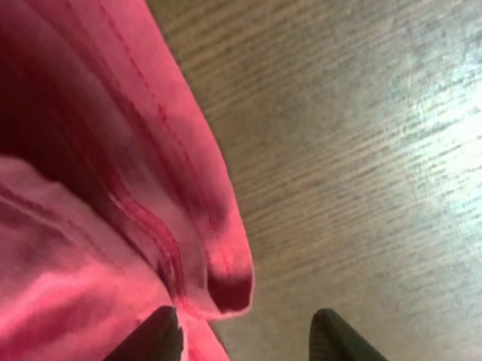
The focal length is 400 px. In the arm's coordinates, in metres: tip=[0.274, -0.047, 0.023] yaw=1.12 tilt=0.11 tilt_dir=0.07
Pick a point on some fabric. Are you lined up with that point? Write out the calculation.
Fabric: at (50, 223)
Going straight down, the gripper lands at: (238, 250)
Gap right in the image ~ -0.050 m
Gap up in the image ~ 0.015 m
Image right, in the arm's axes = (cos(yaw), sin(yaw)) = (cos(1.12), sin(1.12)) = (0.436, 0.900)
Image up, in the arm's axes = (-sin(yaw), cos(yaw)) = (-0.900, 0.436)
Move = gap right * image right + gap up * image up = -0.050 * (0.436, 0.900) + 0.015 * (-0.900, 0.436) = (-0.035, -0.038) m
New position = tip + move = (0.274, -0.047) + (-0.035, -0.038) = (0.239, -0.085) m
Length of the move = sqrt((-0.035)**2 + (-0.038)**2) = 0.052 m
Lined up (within 0.02 m)? 0.052 >= 0.02, so no
